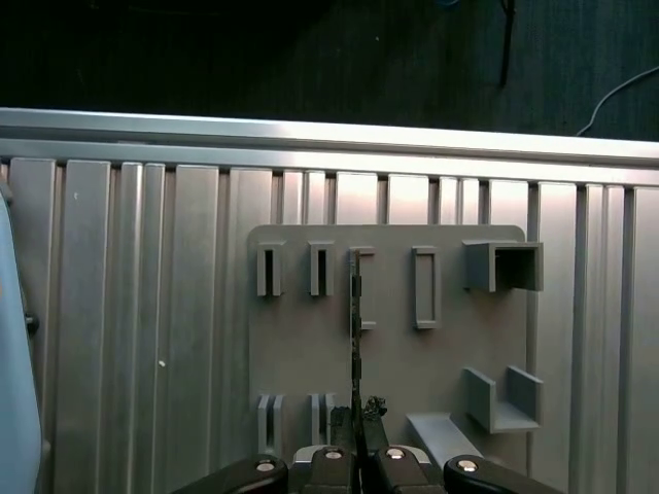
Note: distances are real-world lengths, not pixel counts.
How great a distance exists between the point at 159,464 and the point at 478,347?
0.253 meters

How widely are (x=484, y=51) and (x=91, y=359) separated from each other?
126.1cm

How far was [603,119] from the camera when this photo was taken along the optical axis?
120.1 cm

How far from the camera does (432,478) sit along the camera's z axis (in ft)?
0.327

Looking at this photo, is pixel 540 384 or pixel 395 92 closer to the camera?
pixel 540 384

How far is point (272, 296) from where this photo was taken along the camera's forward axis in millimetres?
298

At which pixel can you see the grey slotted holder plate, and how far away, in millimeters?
(391, 351), 301 millimeters

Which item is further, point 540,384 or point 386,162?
point 386,162

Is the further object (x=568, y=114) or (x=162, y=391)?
(x=568, y=114)

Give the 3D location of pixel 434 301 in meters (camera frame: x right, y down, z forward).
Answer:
(0.076, 0.035, 0.293)

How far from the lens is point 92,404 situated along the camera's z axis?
296 mm

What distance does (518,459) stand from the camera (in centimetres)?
30.8

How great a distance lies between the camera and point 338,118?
1.129m

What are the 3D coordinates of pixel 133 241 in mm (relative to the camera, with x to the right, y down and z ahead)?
(-142, -8, 297)

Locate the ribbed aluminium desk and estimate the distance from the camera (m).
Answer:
[155,310], 0.298 m

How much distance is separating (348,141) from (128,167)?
0.536 feet

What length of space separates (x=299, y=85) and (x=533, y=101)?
683 millimetres

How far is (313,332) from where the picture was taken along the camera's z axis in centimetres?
29.9

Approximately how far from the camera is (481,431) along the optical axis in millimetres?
304
